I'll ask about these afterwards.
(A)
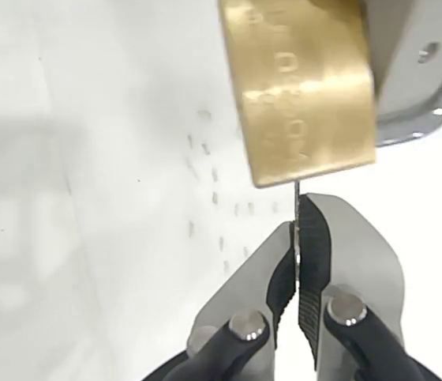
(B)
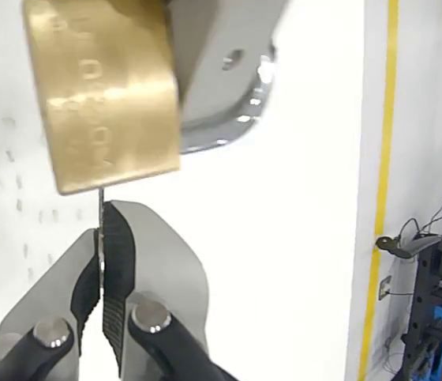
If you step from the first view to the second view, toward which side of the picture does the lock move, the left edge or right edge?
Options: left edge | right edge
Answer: left edge
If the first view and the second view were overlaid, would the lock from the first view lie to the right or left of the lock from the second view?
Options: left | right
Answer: right
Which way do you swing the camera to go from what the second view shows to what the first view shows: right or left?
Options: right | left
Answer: left
